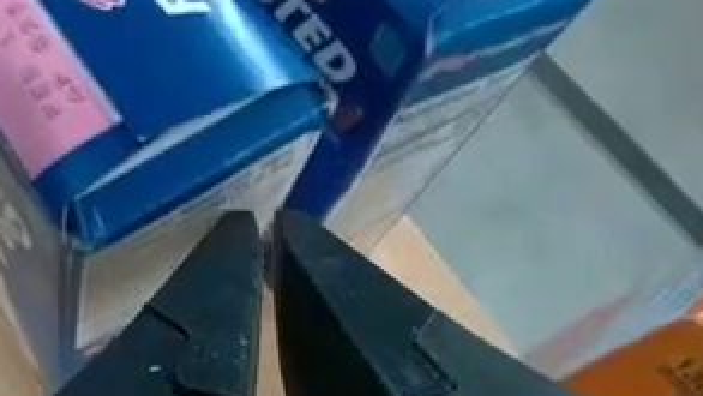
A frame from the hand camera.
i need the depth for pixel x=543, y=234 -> Approximately 4.9 ft.
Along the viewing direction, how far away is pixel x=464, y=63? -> Approximately 0.4 ft.
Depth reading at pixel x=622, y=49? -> Approximately 5.8 ft.
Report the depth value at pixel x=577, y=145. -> Approximately 5.3 ft.
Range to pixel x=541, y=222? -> Approximately 4.9 ft.
